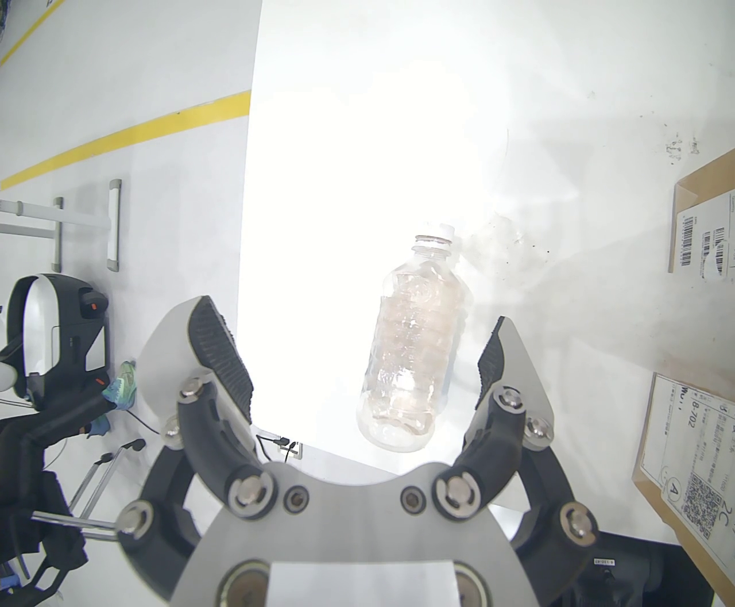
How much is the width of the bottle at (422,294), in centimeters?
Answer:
6.2 cm
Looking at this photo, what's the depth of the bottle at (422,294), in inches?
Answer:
8.2 in
